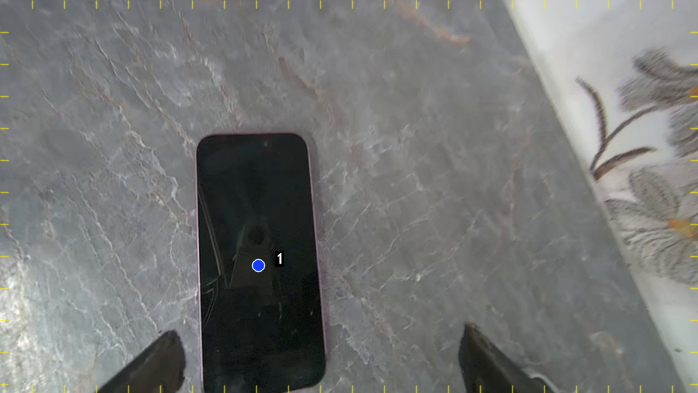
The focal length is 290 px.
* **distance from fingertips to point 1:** 9 centimeters
